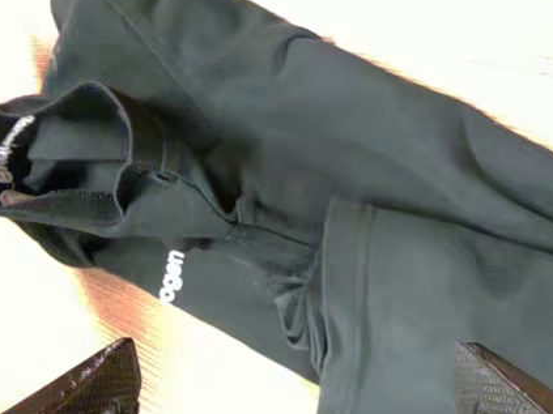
Find which of pixel (x=365, y=182) and pixel (x=488, y=269) lies farther from the camera.
Looks like pixel (x=365, y=182).
What distance separates pixel (x=539, y=324) from the camera?
About 16.5 cm.
Give me the range from the camera to pixel (x=62, y=139).
It's about 23.6 cm away.
Is distance camera to pixel (x=450, y=128) smaller than 40 cm? Return a boolean.
true
Can you tell how far pixel (x=69, y=107) is from the camera?
I'd estimate 22.2 cm.
I want to know how far pixel (x=221, y=353) is from the camera.
Approximately 29.0 cm.
